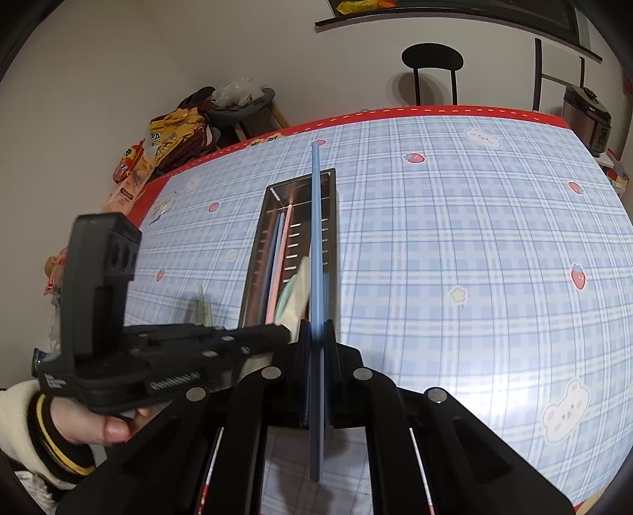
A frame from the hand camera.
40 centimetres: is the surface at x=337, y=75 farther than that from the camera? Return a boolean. true
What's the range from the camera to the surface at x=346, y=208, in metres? 0.298
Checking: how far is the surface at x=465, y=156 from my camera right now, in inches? 10.9
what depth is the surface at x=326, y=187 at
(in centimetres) 30.3
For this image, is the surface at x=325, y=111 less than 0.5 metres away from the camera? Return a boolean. false
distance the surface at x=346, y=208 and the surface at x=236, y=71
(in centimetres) 116.9
